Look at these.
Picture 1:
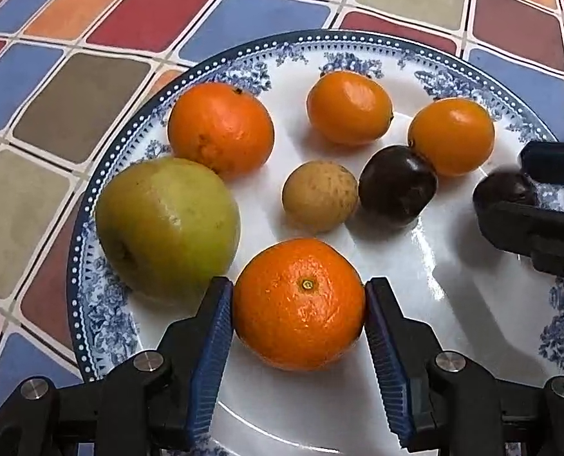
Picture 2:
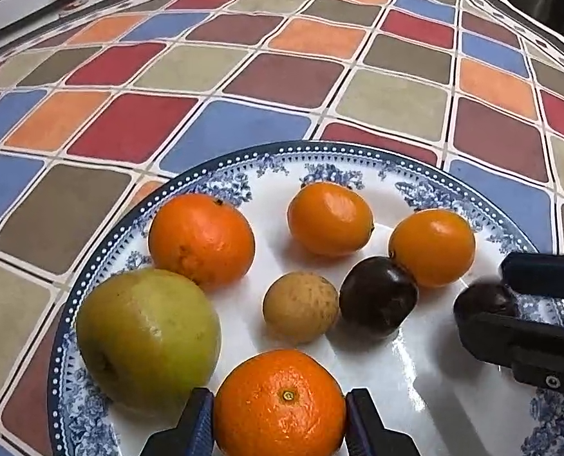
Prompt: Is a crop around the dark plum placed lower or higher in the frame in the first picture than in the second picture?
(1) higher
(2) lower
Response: (1) higher

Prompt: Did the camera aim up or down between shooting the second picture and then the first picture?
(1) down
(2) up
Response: (1) down

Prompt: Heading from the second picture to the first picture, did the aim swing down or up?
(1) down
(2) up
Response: (1) down

